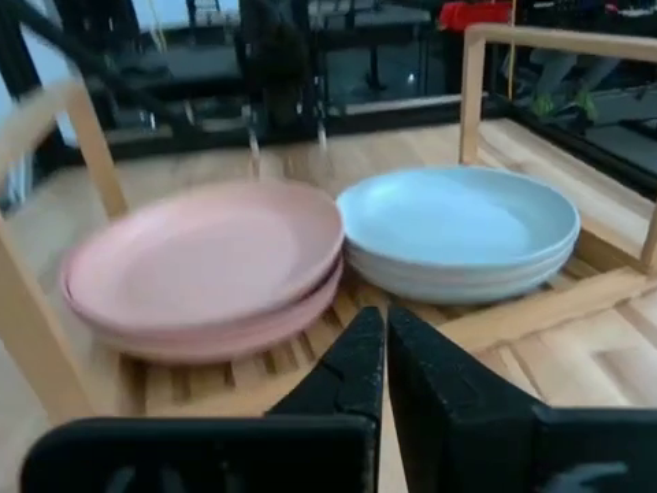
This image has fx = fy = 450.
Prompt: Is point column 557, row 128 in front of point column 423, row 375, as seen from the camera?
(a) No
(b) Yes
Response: a

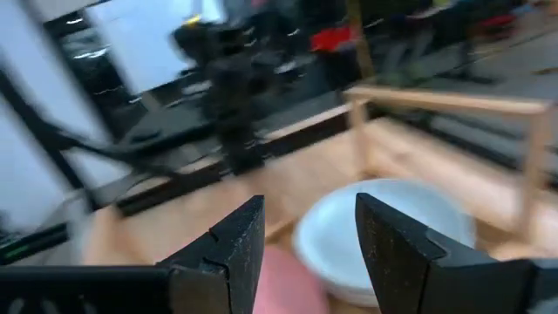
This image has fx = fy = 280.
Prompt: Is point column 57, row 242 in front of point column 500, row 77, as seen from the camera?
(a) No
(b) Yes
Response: b

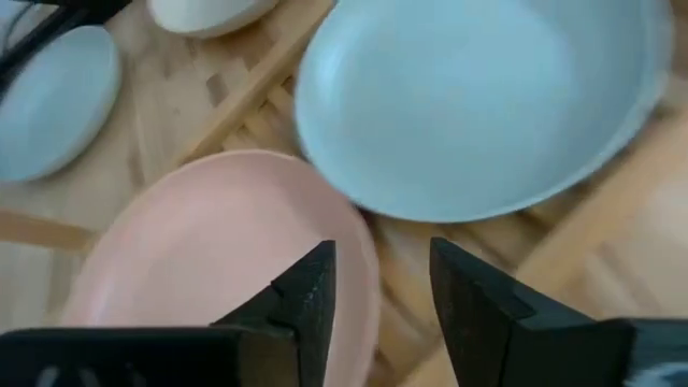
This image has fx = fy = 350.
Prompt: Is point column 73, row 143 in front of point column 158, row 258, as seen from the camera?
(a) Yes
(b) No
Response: b

